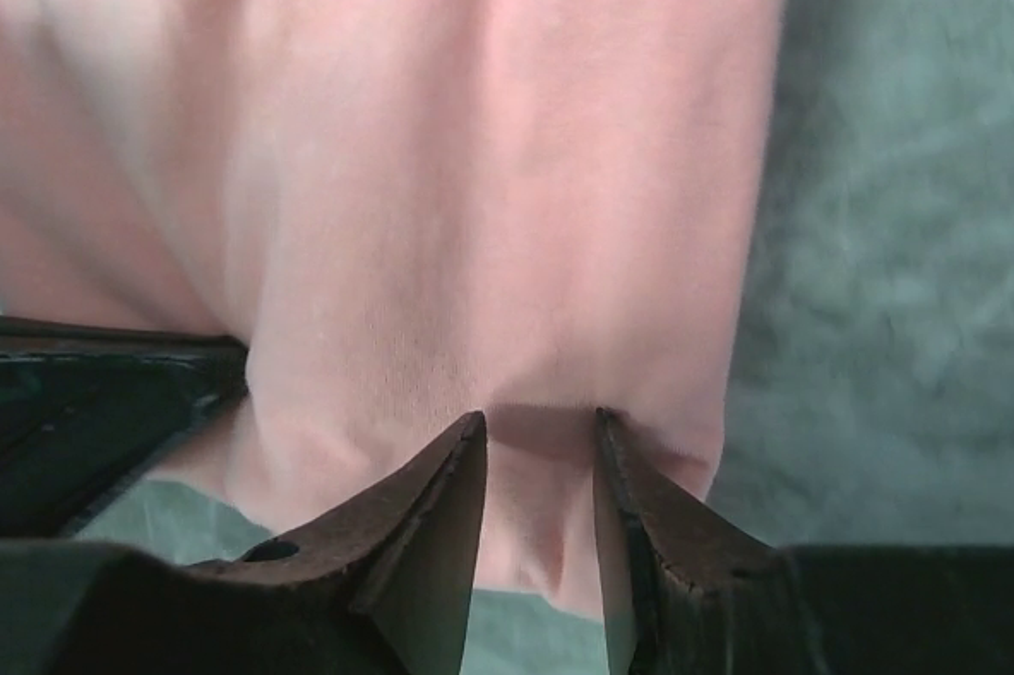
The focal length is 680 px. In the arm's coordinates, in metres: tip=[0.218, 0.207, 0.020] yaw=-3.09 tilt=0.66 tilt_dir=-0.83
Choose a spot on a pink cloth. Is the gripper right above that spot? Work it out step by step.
Pink cloth: pixel (451, 172)
Where the gripper would land: (541, 427)
Gap right in the image ≈ -0.020 m
Gap up in the image ≈ 0.055 m
Image right, in the arm's axes = (cos(yaw), sin(yaw)) = (cos(-3.09), sin(-3.09)) = (-0.999, -0.052)
Image up, in the arm's axes = (-sin(yaw), cos(yaw)) = (0.052, -0.999)
Move = gap right × image right + gap up × image up = -0.020 × (-0.999, -0.052) + 0.055 × (0.052, -0.999) = (0.023, -0.054) m
New position = tip + move = (0.218, 0.207) + (0.023, -0.054) = (0.241, 0.153) m
Distance to move = √(0.023² + (-0.054)²) = 0.059 m
Lined up (within 0.02 m)? 0.059 ≥ 0.02, so no
